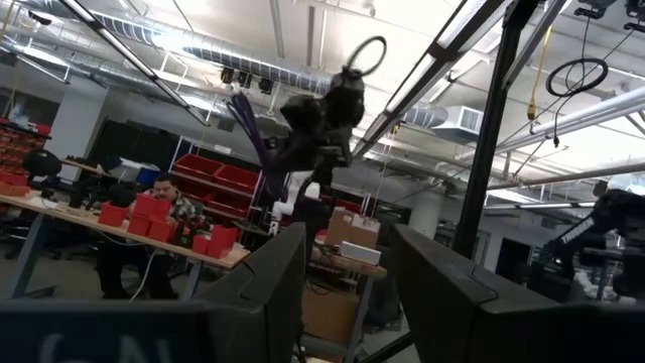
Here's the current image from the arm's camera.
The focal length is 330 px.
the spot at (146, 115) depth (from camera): 4.80 meters.
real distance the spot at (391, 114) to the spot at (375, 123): 0.47 meters.
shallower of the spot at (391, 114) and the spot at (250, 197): The spot at (391, 114).
